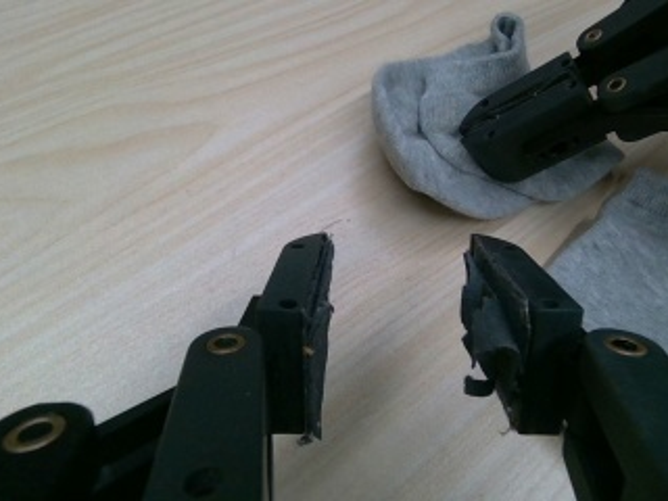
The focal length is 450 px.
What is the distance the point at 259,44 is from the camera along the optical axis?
0.639ft

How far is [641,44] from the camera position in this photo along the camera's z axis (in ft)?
0.428

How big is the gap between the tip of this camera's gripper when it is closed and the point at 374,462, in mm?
48

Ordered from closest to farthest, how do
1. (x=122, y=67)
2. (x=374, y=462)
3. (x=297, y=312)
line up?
(x=297, y=312)
(x=374, y=462)
(x=122, y=67)

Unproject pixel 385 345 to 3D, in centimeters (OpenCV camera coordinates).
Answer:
(1.5, 2.8, 13.3)

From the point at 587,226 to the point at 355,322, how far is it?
0.095m

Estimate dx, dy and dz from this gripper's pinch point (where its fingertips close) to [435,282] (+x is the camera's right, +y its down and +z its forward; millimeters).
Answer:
(16, 3, 31)

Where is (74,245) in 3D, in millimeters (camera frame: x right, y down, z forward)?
(-78, -2, 141)

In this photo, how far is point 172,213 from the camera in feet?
0.490

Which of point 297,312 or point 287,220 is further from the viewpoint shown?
point 287,220

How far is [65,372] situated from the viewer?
0.123 m

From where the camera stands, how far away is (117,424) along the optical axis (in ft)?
0.210

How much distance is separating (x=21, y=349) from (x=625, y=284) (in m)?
0.184

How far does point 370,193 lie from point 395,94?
3.7 cm

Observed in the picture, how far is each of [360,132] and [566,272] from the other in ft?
0.295

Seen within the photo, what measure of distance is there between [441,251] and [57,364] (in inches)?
4.57

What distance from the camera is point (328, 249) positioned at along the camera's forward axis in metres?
0.092

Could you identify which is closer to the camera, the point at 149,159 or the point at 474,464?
the point at 474,464

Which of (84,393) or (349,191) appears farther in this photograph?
(349,191)

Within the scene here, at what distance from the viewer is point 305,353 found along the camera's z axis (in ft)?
0.236

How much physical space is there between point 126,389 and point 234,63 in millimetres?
131

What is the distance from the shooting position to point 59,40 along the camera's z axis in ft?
0.606

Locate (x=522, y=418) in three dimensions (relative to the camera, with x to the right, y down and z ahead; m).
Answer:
(0.031, 0.028, 0.073)

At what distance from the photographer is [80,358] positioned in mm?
125

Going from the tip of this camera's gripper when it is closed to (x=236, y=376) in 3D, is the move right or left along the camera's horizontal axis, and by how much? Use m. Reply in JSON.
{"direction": "left", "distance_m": 0.030}

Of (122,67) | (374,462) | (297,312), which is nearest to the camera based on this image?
(297,312)

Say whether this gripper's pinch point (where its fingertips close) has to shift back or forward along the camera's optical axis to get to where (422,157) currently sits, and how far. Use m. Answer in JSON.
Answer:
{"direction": "forward", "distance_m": 0.032}
